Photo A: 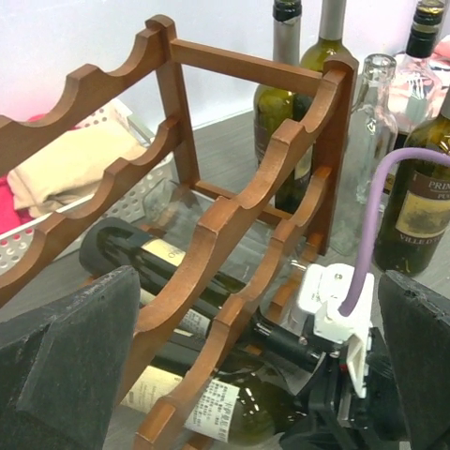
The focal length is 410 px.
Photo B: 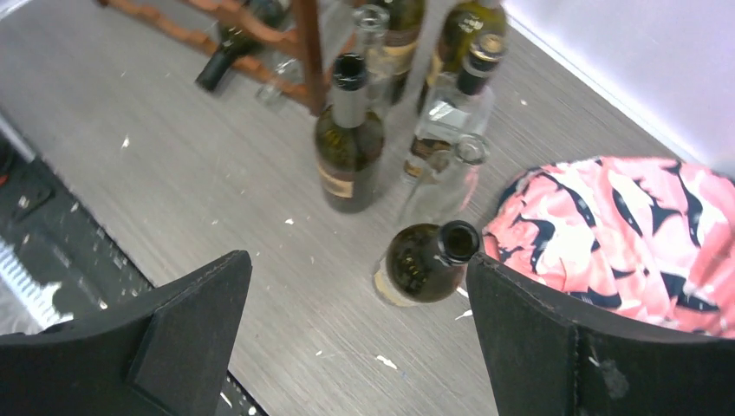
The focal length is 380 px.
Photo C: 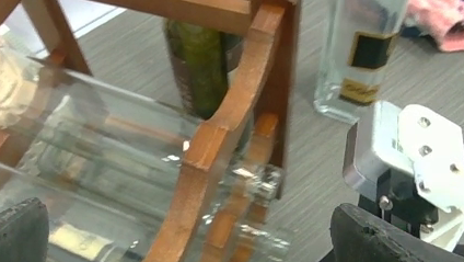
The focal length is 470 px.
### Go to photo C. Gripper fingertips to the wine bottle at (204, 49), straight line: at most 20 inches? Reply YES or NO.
YES.

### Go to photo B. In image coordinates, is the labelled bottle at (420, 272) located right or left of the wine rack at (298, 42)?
Right.

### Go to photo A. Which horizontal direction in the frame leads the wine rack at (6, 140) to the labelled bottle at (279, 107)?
Right.

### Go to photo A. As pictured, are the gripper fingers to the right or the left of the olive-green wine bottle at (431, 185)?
Left.

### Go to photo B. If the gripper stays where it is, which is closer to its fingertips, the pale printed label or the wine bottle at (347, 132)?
The wine bottle.

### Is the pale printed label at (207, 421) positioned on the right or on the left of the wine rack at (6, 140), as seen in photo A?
Right.

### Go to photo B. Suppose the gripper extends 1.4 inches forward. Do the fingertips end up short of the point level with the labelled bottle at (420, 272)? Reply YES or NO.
YES.

